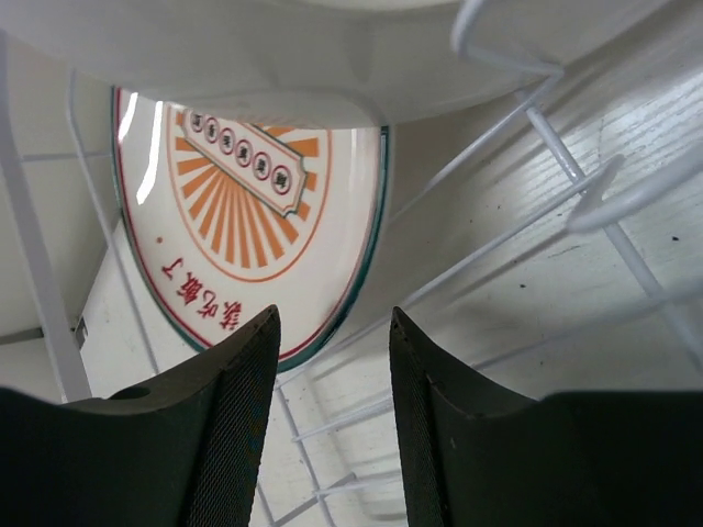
The distance from the camera to pixel (578, 272) is 5 inches.
The difference in camera distance, pixel (104, 98) minus pixel (475, 127), is 8 inches.
Of pixel (470, 200) and pixel (431, 506), the camera is farther from pixel (470, 200).
The camera depth at pixel (170, 509) is 3 inches.
